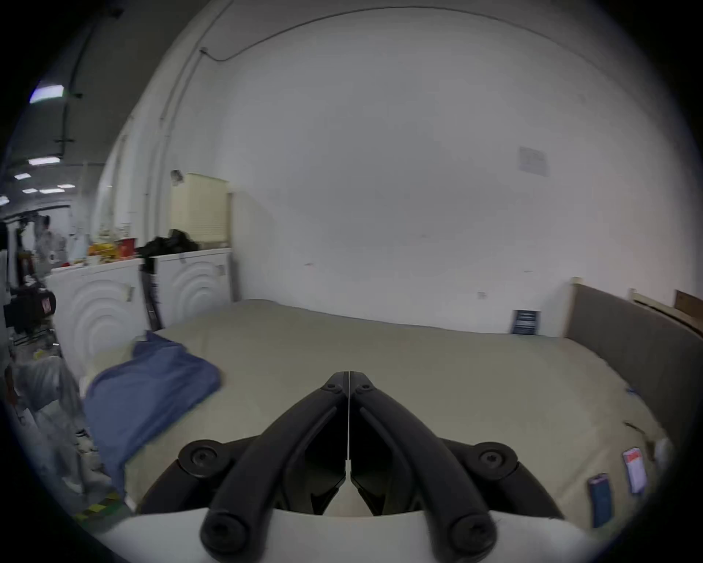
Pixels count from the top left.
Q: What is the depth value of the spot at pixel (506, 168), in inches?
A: 31.6 inches.
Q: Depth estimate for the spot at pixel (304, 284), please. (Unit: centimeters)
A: 126.5 centimeters.
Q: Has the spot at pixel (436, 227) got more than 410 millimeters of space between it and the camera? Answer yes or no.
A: Yes.
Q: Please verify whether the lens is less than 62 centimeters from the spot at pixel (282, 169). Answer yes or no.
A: No.
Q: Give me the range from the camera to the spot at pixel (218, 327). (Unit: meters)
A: 0.818 meters.
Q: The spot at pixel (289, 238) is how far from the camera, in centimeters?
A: 124.8 centimeters.
